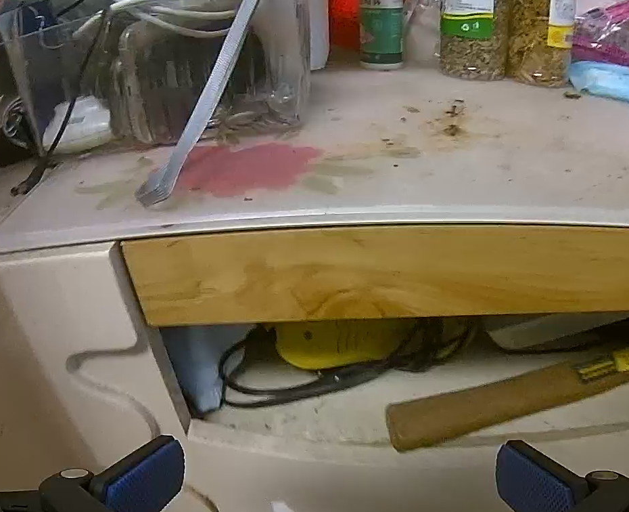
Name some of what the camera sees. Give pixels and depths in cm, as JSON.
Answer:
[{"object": "cream drawer", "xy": [315, 479], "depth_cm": 29.4}, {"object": "wooden handle", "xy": [533, 399], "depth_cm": 29.6}]

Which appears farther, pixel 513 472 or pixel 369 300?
pixel 369 300

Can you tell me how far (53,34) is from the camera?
236mm

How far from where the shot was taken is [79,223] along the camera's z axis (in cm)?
20.9

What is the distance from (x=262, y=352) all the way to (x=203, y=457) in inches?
3.77

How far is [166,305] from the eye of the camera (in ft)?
0.746

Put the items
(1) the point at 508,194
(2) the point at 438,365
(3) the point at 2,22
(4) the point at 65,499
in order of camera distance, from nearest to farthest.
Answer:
(4) the point at 65,499 < (1) the point at 508,194 < (3) the point at 2,22 < (2) the point at 438,365

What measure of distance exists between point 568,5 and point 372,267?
30.9cm

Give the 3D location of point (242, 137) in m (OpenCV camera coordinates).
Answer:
(-0.040, -0.067, 0.278)

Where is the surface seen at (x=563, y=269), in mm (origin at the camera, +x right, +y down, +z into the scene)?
(110, 4, 206)

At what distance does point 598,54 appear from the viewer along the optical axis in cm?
40.2

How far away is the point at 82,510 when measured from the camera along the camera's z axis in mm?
75

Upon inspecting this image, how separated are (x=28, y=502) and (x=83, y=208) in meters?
0.167

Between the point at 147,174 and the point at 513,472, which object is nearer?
the point at 513,472

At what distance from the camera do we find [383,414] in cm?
32.0

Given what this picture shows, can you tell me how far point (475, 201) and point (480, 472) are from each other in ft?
0.607

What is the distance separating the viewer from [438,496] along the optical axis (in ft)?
0.987

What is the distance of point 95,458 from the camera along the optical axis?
0.961ft
